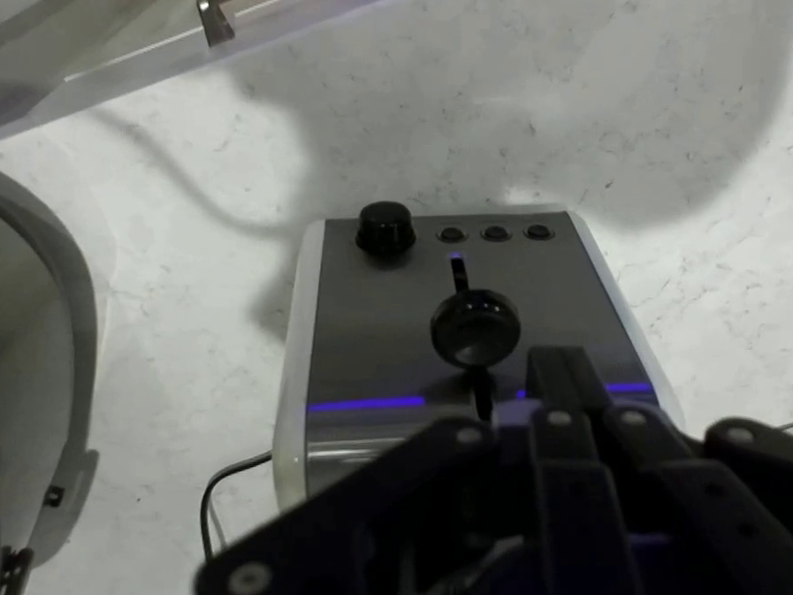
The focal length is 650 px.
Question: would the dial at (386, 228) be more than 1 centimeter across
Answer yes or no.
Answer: yes

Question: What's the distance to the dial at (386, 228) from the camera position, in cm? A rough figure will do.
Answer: roughly 30 centimeters

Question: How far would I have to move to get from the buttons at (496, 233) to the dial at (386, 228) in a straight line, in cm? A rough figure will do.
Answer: roughly 6 centimeters

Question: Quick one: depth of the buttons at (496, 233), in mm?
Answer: roughly 325 millimeters

